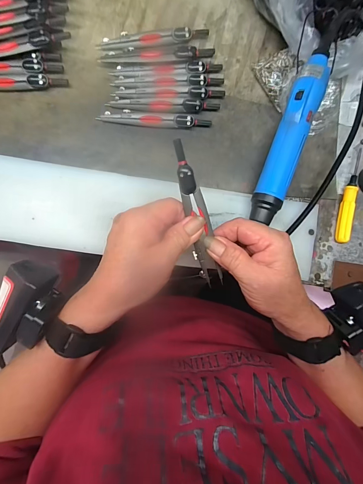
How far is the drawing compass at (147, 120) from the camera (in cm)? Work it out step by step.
Edges: (95, 118), (211, 122)
Real size: about 13.5 cm
Apparent size = sqrt((211 - 95)^2 + (122 - 118)^2) = 116 px
Focal length: about 280 px
Distance from the camera = focal length * real size / apparent size = 280 * 13.5 / 116 = 32.6 cm
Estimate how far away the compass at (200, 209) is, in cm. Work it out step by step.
Edges: (173, 144), (209, 280)
Real size: about 12.0 cm
Apparent size = sqrt((209 - 173)^2 + (280 - 144)^2) = 141 px
Distance from the camera = focal length * real size / apparent size = 280 * 12.0 / 141 = 23.8 cm
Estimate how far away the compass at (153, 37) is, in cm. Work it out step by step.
Edges: (99, 44), (208, 32)
Real size: about 13.1 cm
Apparent size = sqrt((208 - 99)^2 + (44 - 32)^2) = 110 px
Distance from the camera = focal length * real size / apparent size = 280 * 13.1 / 110 = 33.3 cm
